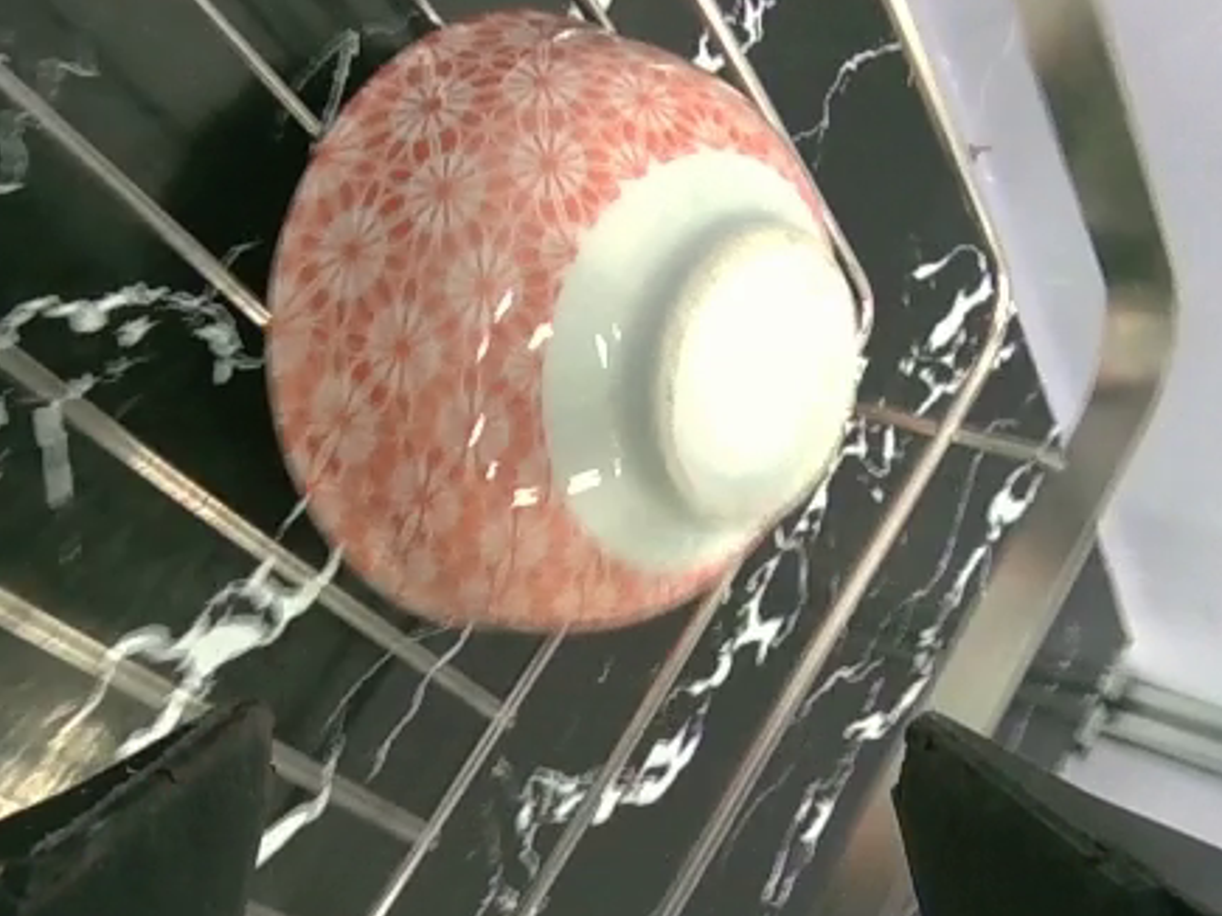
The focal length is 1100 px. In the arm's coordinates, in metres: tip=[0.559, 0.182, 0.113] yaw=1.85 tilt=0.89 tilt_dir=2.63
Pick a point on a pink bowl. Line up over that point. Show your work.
Pink bowl: pixel (566, 363)
Spot straight below the gripper: (251, 587)
Error right in the picture: about 0.019 m
Error up in the picture: about 0.048 m
Picture right, in the arm's axes = (cos(yaw), sin(yaw)) = (cos(1.85), sin(1.85)) = (-0.276, 0.961)
Picture up, in the arm's axes = (-sin(yaw), cos(yaw)) = (-0.961, -0.276)
Move = error right * picture right + error up * picture up = 0.019 * (-0.276, 0.961) + 0.048 * (-0.961, -0.276) = (-0.051, 0.005) m
Goal = tip + move = (0.559, 0.182) + (-0.051, 0.005) = (0.508, 0.187) m
Distance to move = sqrt((-0.051)^2 + 0.005^2) = 0.051 m
Lined up before moving (within 0.02 m)? 0.051 >= 0.02, so no
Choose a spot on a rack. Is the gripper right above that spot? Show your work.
Rack: pixel (1066, 35)
Spot straight below the gripper: (251, 587)
Error right in the picture: about 0.090 m
Error up in the picture: about 0.095 m
Picture right, in the arm's axes = (cos(yaw), sin(yaw)) = (cos(1.85), sin(1.85)) = (-0.276, 0.961)
Picture up, in the arm's axes = (-sin(yaw), cos(yaw)) = (-0.961, -0.276)
Move = error right * picture right + error up * picture up = 0.090 * (-0.276, 0.961) + 0.095 * (-0.961, -0.276) = (-0.116, 0.060) m
Goal = tip + move = (0.559, 0.182) + (-0.116, 0.060) = (0.443, 0.242) m
Distance to move = sqrt((-0.116)^2 + 0.060^2) = 0.131 m
Lined up (within 0.02 m)? 0.131 >= 0.02, so no
